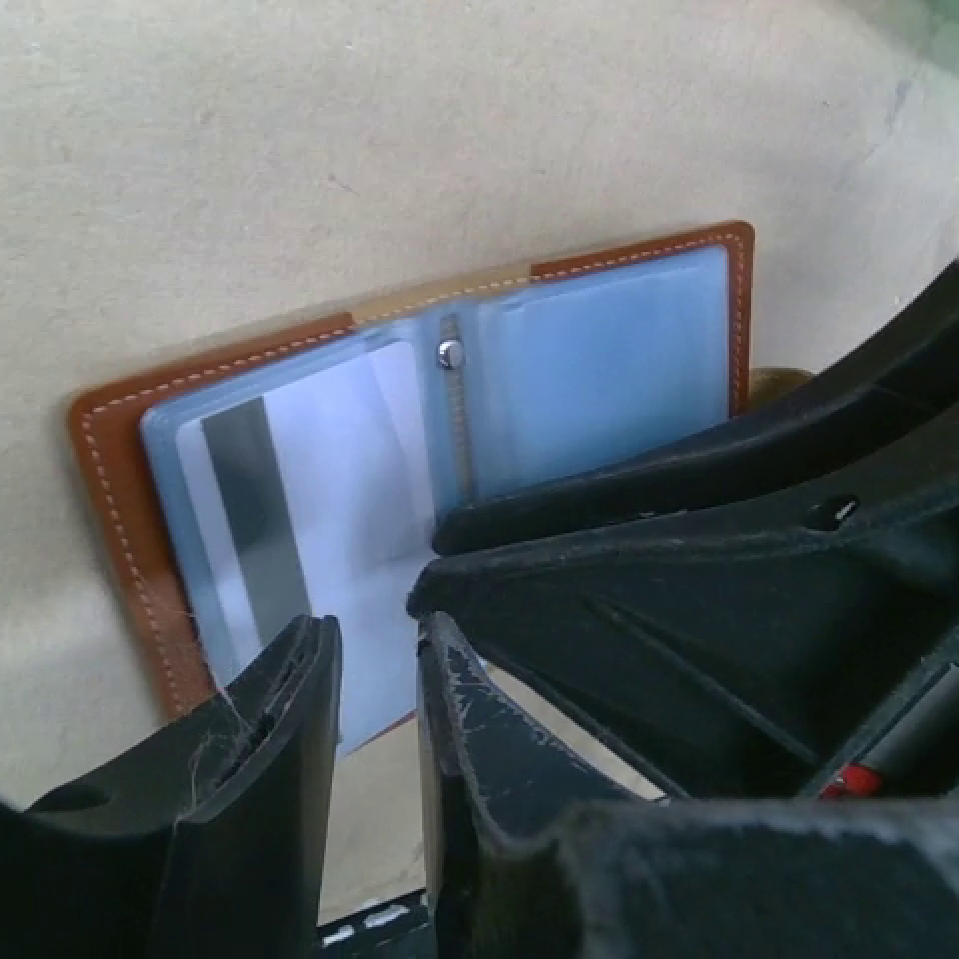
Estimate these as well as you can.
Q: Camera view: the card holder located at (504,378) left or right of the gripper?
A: Right
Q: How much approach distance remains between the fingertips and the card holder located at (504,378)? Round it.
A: Around 6 cm
